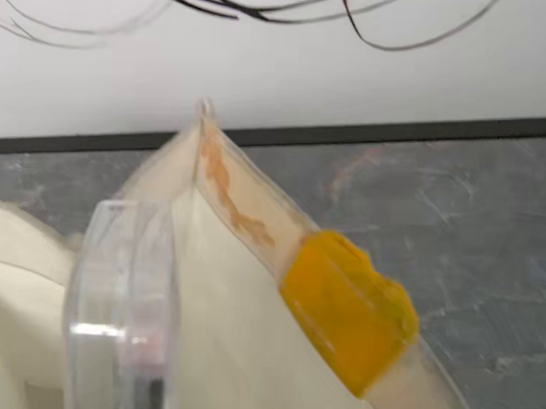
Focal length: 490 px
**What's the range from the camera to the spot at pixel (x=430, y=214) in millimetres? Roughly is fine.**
Around 447 millimetres

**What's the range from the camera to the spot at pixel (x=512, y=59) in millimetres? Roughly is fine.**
Around 489 millimetres

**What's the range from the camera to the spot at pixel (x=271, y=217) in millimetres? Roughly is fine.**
Around 178 millimetres

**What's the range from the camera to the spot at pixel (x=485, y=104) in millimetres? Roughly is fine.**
Around 523 millimetres

